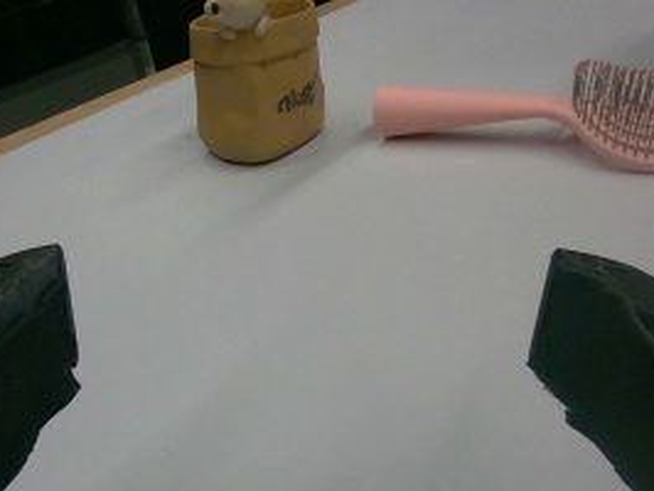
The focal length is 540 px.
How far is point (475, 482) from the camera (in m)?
0.153
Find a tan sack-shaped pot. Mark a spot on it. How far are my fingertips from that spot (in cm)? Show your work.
Where the fingertips would meet: pixel (315, 304), depth ≈ 11.2 cm
Tan sack-shaped pot: pixel (259, 79), depth ≈ 29.7 cm
Forward = object depth - fingertip depth = 29.7 - 11.2 = 18.5 cm
Right of the fingertips ≈ -1.5 cm
Down from the fingertips ≈ -12.2 cm
Total distance = √(forward² + right² + down²) = √(18.5² + (-1.5)² + (-12.2)²) = 22.2 cm
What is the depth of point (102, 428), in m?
0.187
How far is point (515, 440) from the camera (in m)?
0.161
